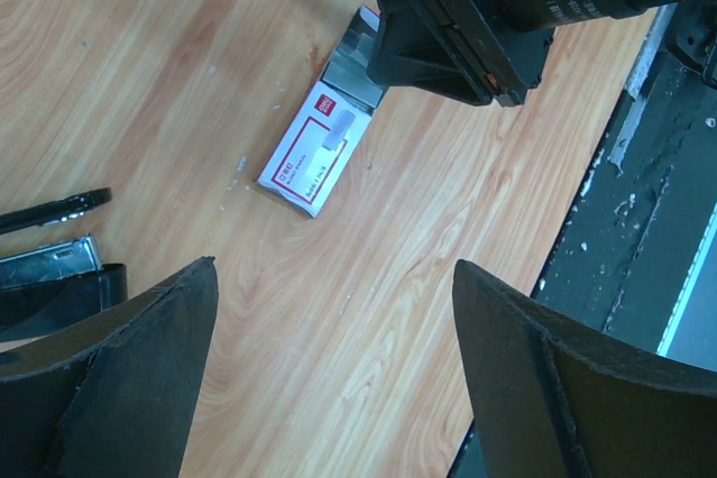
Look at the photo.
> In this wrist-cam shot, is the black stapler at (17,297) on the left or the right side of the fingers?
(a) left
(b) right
a
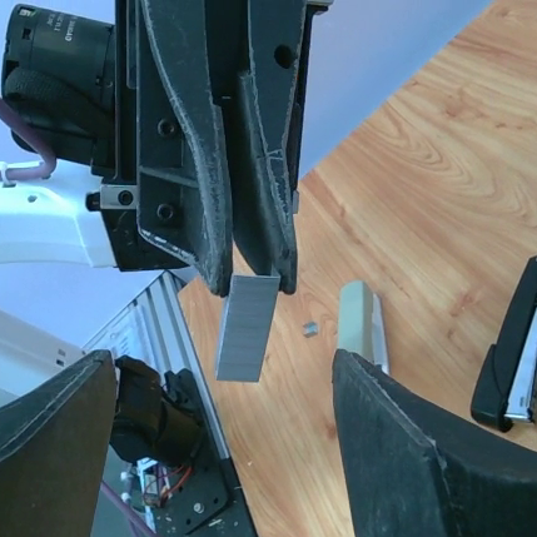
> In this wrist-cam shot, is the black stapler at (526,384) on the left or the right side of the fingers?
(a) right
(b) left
a
